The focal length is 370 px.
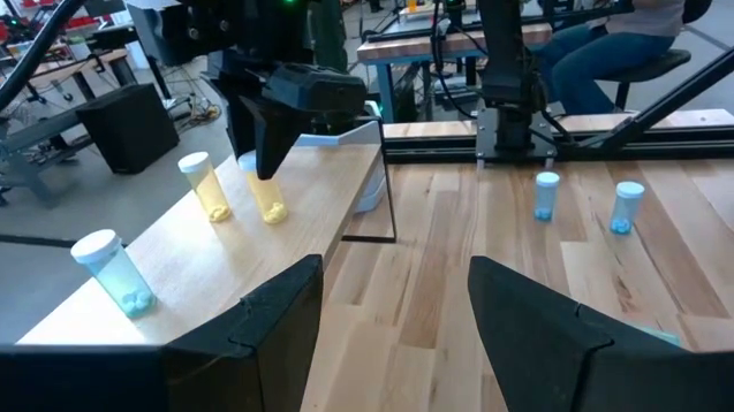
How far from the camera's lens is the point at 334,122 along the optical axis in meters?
0.51

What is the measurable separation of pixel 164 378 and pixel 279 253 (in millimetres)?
266

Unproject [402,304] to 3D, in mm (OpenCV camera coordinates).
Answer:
(40, 111, 418)

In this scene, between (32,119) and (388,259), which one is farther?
(32,119)

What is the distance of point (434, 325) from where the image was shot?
1.276ft

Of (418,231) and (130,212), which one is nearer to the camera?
(418,231)

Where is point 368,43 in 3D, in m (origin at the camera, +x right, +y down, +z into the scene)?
(0.005, -0.725, 1.661)

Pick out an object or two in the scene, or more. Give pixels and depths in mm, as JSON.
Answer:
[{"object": "blue bottle", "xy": [112, 271], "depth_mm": 243}]

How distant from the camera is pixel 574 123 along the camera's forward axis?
2.256 ft

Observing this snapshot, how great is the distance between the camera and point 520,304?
7.8cm

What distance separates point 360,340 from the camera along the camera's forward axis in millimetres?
389

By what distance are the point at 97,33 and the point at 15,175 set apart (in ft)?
4.64

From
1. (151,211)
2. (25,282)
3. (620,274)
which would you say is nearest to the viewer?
(620,274)

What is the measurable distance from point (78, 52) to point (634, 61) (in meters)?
3.83

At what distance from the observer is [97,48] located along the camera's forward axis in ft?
10.50

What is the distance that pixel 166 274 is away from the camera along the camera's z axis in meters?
0.29

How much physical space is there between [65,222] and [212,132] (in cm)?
140.0

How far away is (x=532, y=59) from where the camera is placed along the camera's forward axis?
1.813 ft
